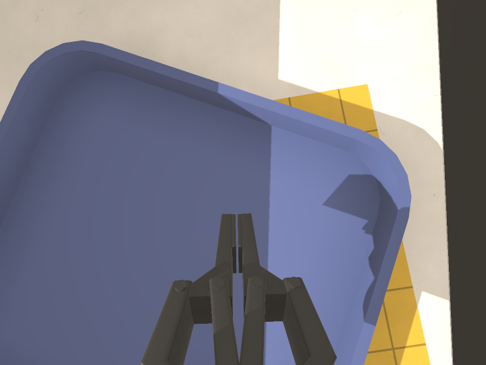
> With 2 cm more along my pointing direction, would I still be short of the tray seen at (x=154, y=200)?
yes
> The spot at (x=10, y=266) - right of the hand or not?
no
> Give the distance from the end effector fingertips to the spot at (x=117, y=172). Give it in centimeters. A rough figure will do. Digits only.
12
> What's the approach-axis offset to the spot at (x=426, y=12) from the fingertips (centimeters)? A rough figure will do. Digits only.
15
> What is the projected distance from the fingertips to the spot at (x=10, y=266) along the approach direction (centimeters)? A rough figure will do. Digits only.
3
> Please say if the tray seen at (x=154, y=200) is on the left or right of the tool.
left
